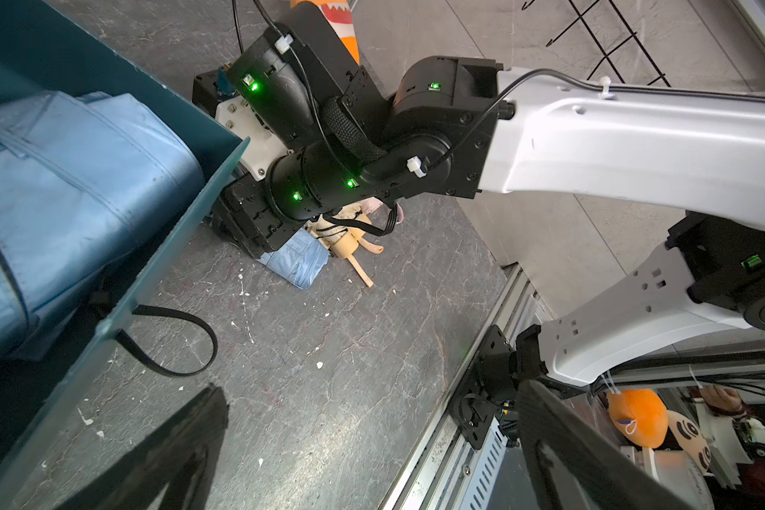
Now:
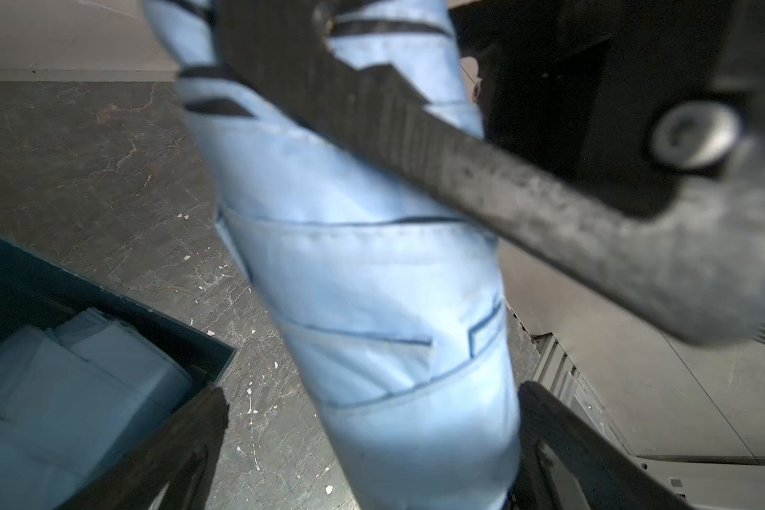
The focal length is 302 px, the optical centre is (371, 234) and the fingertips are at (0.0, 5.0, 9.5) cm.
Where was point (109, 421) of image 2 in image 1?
[133, 175]
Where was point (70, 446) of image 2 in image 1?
[94, 179]
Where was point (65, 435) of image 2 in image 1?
[91, 171]
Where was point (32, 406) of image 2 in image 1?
[57, 139]
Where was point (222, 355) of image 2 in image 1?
[228, 150]
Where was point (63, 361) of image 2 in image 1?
[80, 111]
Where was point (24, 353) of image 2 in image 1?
[41, 97]
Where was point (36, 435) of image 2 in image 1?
[63, 163]
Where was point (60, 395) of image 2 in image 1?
[83, 138]
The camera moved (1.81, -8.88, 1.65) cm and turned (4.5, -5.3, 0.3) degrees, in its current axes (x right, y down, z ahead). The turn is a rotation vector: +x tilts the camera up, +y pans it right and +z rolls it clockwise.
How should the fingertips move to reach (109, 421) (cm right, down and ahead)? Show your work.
Match in image 1: (133, 175)
Lens distortion: small
With the camera's turn undone = (133, 175) rotated by (-4.5, 5.3, -0.3) degrees = (177, 203)
Shift in y = 203 - 421 = -218 px
Pixels from centre = 203 - 234 = -31 px
Depth = (focal length * move down - pixels from centre * move ahead) / shift = (302 * (-8.88) - (-31) * 1.65) / (-218) = (-2681.76 - (-51.15)) / (-218) = -2630.61 / (-218) = 12.1 cm
Right of the camera ~ -10.5 cm
Down from the camera ~ 7.0 cm
From the fingertips = (right, down, depth) - fingertips = (-10.5, 7.0, 12.1) - (0.0, 5.0, 9.5) = (-10.5, 2.0, 2.6) cm
Between the fingers? no
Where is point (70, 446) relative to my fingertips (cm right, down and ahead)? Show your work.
Match in image 1: (94, 179)
Lens distortion: small
With the camera's turn undone = (94, 179) rotated by (-4.5, 5.3, -0.3) degrees = (144, 208)
Shift in y = 208 - 446 = -238 px
Pixels from centre = 208 - 234 = -26 px
Depth = (focal length * move down - pixels from centre * move ahead) / shift = (302 * (-8.88) - (-26) * 1.65) / (-238) = (-2681.76 - (-42.9)) / (-238) = -2638.86 / (-238) = 11.1 cm
Right of the camera ~ -11.1 cm
Down from the camera ~ 7.3 cm
From the fingertips = (right, down, depth) - fingertips = (-11.1, 7.3, 11.1) - (0.0, 5.0, 9.5) = (-11.1, 2.3, 1.6) cm
Between the fingers? no
